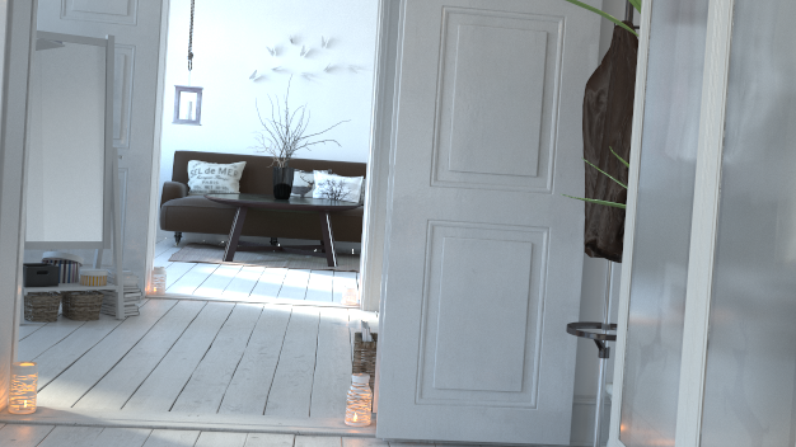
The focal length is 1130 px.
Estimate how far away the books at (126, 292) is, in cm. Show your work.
Opposite edges: (103, 294), (143, 292)
Actual size ≈ 21.6 cm
Size in pixels = √((143 − 103)² + (294 − 292)²) = 40 px
Distance = focal length × actual size / size in pixels = 1130 × 21.6 / 40 = 610.2 cm
